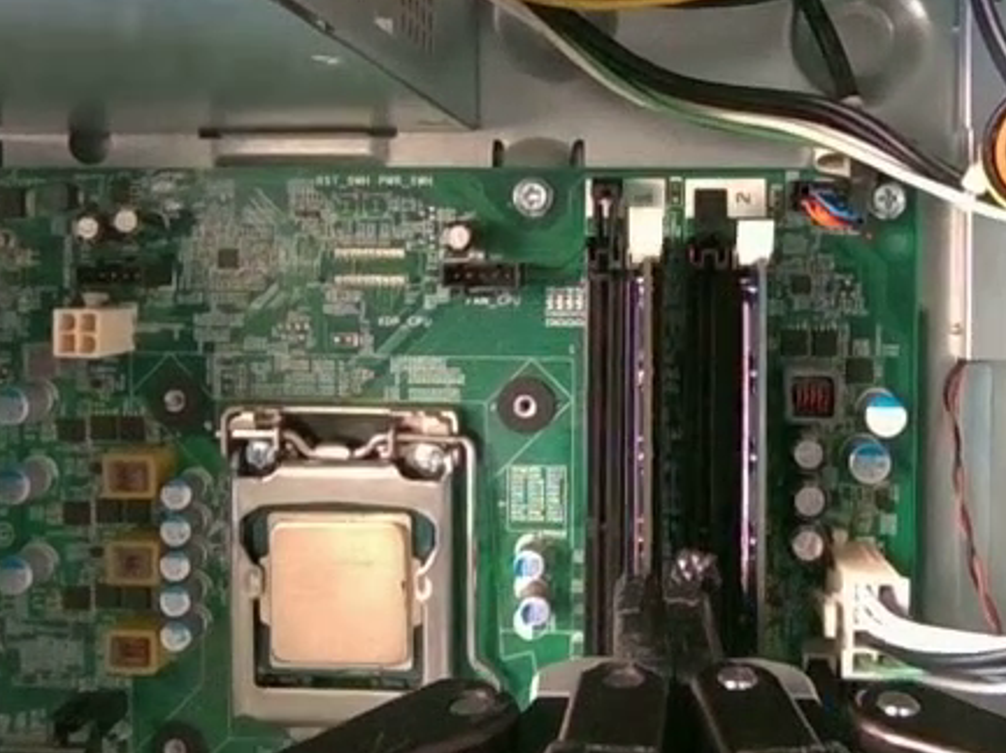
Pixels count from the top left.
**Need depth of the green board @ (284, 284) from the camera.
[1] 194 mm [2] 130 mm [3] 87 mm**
1

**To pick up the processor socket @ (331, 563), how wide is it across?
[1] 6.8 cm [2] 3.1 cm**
2

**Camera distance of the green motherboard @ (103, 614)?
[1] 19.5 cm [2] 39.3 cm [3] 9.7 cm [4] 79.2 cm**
1

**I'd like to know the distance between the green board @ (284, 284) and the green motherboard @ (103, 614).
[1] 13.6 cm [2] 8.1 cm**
2

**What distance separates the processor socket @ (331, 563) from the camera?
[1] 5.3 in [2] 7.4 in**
2

